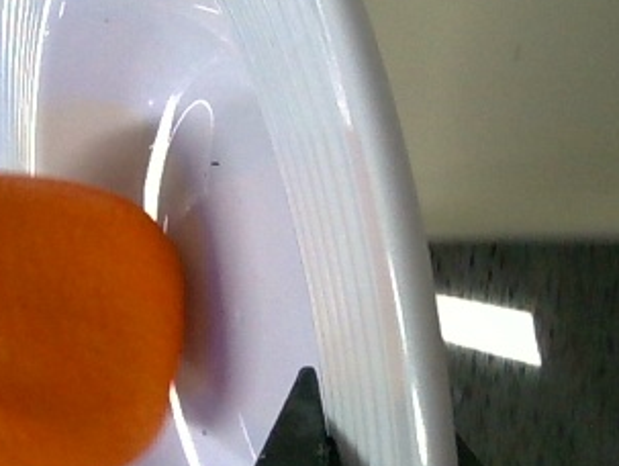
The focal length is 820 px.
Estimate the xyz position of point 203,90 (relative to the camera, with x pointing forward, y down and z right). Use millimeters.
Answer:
(173, -30, -23)

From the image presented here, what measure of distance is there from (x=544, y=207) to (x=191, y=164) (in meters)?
0.081

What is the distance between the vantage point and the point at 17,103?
228 mm

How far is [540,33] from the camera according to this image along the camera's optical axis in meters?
0.184

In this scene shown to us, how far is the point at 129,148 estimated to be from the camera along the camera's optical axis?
0.675ft

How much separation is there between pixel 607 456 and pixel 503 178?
2.61 inches

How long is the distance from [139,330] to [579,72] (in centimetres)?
11.0

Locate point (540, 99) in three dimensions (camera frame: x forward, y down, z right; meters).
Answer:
(0.186, -0.030, 0.052)

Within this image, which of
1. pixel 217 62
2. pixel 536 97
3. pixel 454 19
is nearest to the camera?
pixel 217 62

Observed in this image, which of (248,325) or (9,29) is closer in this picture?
(248,325)

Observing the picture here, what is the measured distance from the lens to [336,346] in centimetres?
8.2

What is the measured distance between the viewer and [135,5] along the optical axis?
170 millimetres

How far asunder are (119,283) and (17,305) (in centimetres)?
2.3

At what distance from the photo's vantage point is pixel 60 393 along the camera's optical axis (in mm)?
169

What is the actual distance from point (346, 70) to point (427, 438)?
3.1 cm

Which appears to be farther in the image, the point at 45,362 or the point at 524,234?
the point at 524,234

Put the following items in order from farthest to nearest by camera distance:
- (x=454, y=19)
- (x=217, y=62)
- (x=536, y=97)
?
(x=454, y=19), (x=536, y=97), (x=217, y=62)

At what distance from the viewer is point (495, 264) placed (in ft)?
0.679

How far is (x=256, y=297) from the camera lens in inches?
6.38

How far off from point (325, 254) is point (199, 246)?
0.109 metres

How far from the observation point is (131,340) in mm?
177

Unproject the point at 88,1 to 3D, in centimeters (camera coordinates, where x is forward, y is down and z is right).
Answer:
(17.8, -5.2, -4.9)

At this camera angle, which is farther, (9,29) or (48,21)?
(9,29)
